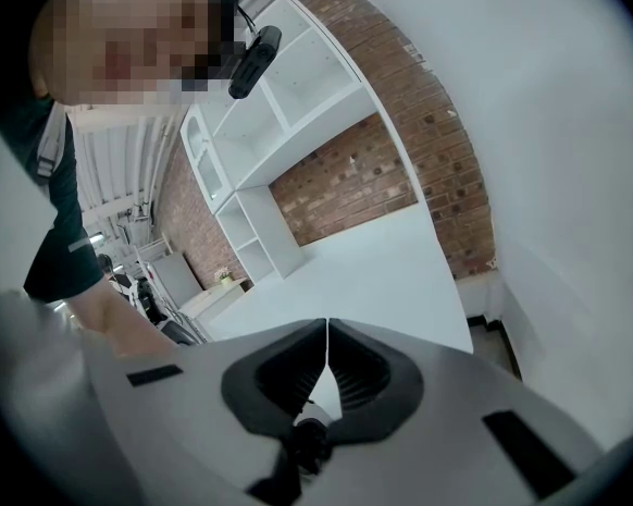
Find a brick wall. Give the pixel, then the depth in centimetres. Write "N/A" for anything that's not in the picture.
[352, 184], 76.3 centimeters
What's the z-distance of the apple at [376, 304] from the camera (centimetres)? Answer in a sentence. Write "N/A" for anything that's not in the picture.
N/A
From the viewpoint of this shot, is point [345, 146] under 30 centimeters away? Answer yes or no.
no
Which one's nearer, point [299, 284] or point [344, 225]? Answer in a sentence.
The nearer one is point [299, 284].
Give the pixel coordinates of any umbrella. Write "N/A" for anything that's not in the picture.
N/A
